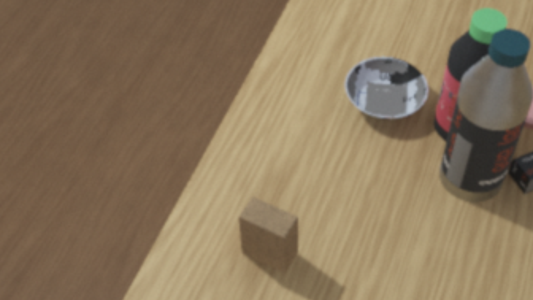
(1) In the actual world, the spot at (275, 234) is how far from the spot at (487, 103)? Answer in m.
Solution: roughly 0.200 m
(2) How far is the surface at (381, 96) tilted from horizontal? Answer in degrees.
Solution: roughly 0 degrees
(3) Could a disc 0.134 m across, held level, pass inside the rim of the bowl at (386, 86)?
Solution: no
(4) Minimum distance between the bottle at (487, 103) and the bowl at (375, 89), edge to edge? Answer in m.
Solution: roughly 0.049 m
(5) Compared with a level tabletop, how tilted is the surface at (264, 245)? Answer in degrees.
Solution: roughly 90 degrees
